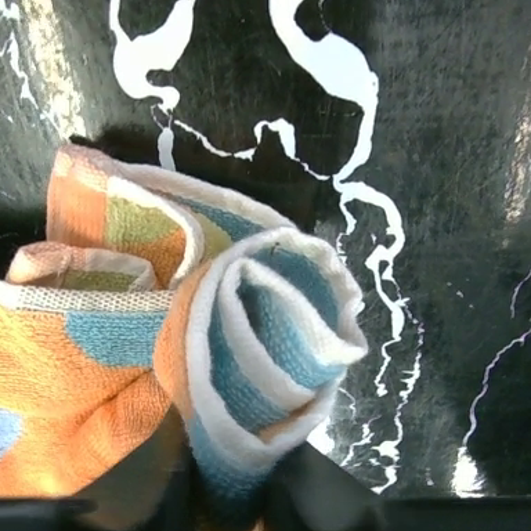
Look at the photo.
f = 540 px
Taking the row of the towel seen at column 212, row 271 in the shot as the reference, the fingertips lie below it.
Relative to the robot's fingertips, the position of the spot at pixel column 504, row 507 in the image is lower.
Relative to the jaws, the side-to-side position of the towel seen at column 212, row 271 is 0.003 metres left.
